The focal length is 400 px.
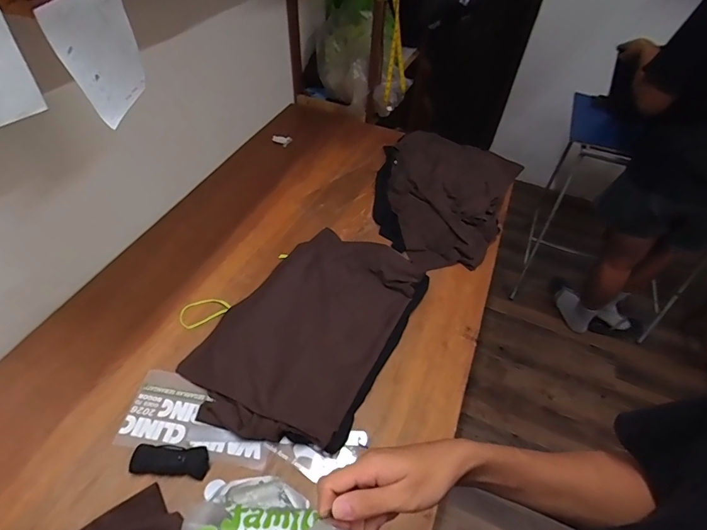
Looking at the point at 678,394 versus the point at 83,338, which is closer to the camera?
the point at 83,338

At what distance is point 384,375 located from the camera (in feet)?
2.845

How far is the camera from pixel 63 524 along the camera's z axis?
0.636 meters

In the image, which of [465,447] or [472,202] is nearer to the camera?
[465,447]

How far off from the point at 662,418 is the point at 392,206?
88.3cm

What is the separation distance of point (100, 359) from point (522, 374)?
5.393 feet

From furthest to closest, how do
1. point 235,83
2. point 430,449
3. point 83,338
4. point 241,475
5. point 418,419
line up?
point 235,83 → point 83,338 → point 418,419 → point 241,475 → point 430,449

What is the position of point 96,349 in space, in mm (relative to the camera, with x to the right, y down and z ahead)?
(-551, 182, 855)

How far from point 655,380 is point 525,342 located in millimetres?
578

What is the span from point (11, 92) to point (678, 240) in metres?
1.881

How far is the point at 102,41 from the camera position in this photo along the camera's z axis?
496mm

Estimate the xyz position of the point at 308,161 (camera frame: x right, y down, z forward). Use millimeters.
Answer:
(-164, -377, 1450)

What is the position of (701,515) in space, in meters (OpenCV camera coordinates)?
(0.293, 0.211, 0.336)

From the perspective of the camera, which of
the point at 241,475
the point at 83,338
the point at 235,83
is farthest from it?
the point at 235,83

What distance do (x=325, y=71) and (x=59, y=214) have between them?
100.2 cm

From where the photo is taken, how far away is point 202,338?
0.892 metres

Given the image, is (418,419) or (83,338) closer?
(418,419)

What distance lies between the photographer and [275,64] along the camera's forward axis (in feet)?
5.309

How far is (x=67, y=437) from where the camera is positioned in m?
0.725

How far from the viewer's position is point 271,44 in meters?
1.544

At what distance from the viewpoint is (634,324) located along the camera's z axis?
2.020 m

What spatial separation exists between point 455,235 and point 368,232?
0.805ft

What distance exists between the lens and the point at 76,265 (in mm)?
1006
